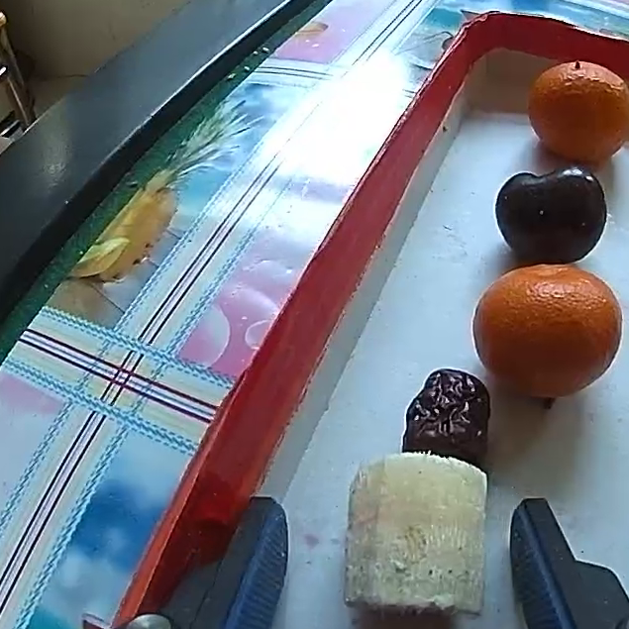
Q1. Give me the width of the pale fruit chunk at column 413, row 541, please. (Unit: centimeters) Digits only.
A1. 2.4

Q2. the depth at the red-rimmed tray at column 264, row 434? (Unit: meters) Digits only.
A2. 0.121

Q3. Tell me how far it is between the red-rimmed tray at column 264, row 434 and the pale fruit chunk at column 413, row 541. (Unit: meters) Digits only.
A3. 0.039

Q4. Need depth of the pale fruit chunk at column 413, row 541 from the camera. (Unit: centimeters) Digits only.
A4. 10.1

